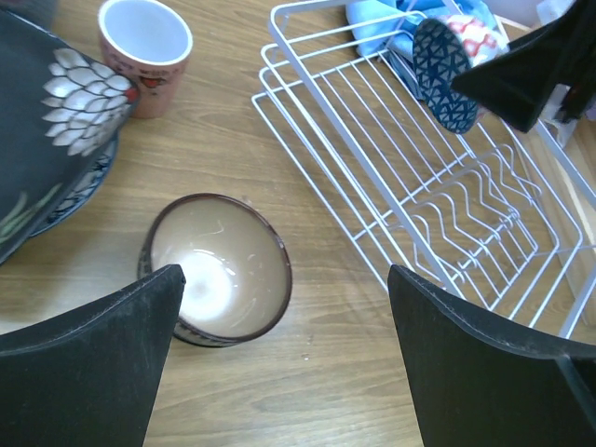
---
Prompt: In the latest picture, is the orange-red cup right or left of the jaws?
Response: Left

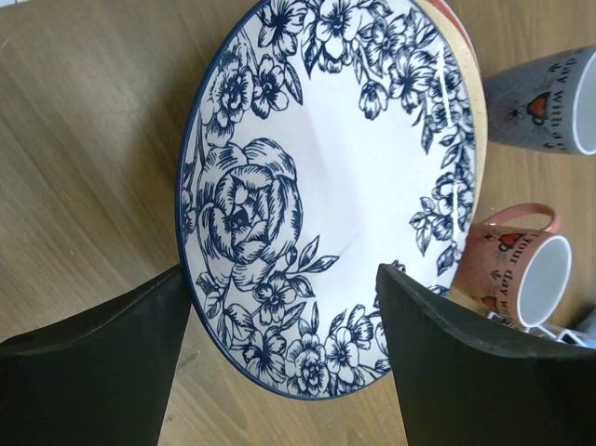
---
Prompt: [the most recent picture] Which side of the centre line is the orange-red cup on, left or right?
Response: Right

